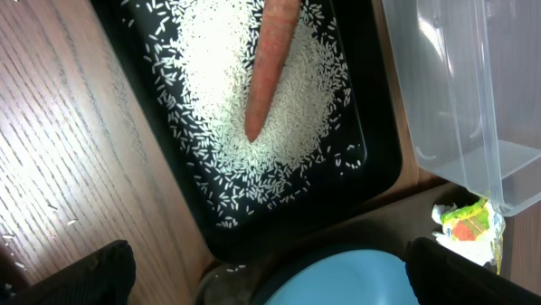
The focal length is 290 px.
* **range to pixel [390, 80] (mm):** 289
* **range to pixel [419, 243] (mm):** 90
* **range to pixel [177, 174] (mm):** 242
